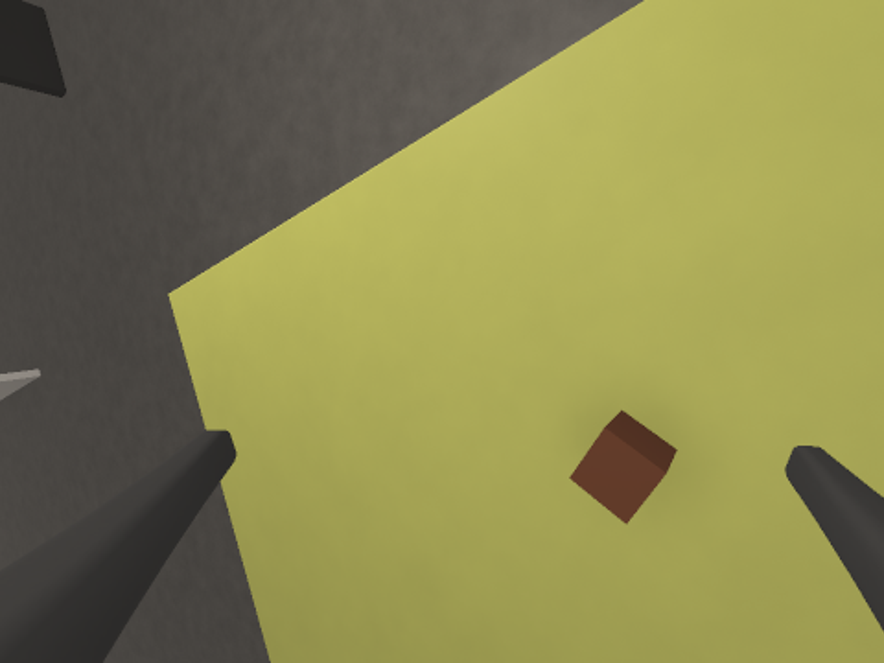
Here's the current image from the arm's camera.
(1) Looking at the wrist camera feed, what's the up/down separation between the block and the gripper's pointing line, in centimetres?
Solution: Down by 12.9 cm.
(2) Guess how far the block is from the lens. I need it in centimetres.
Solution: 26.1 cm.
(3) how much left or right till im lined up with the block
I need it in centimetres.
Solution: Right by 6.3 cm.
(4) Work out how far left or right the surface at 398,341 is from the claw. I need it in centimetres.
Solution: Left by 8.5 cm.
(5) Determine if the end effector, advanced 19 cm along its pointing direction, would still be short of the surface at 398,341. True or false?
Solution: True.
